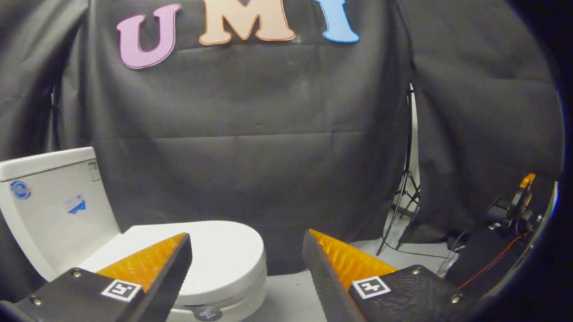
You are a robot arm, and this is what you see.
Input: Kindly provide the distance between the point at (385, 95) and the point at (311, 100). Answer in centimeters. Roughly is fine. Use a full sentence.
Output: The point at (311, 100) lies at a distance from the point at (385, 95) of about 34 centimeters.
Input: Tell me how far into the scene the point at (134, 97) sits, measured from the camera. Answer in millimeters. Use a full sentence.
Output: Measured from the camera, the point at (134, 97) is 673 millimeters away.
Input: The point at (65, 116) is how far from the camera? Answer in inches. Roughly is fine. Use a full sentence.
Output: In this image, the depth of the point at (65, 116) is roughly 20 inches.
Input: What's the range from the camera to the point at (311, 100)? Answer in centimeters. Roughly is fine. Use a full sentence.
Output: From the viewpoint of this photo, the point at (311, 100) is 77 centimeters away.
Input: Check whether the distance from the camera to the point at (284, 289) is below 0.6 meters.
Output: No.
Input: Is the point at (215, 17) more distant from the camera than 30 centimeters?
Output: Yes.
